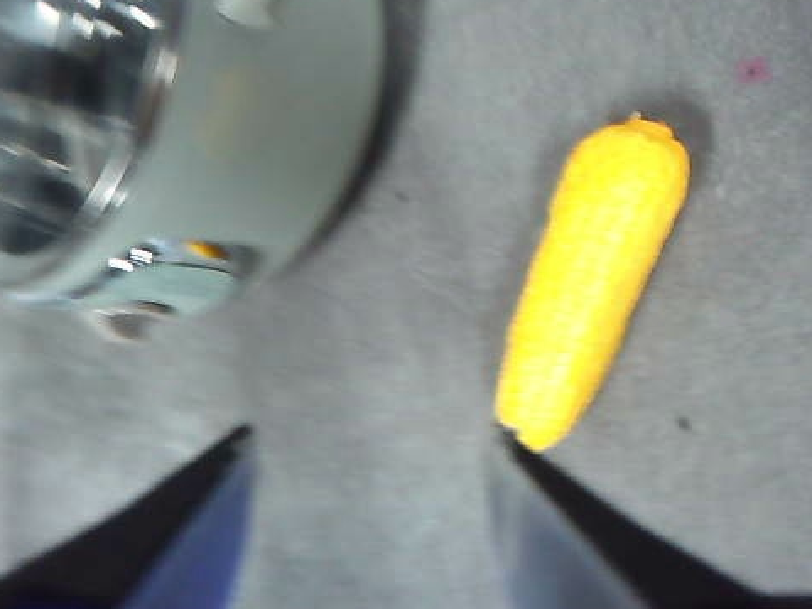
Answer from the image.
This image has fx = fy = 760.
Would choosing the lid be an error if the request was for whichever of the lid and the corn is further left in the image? no
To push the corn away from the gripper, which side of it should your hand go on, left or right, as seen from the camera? left
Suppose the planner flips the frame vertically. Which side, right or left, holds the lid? left
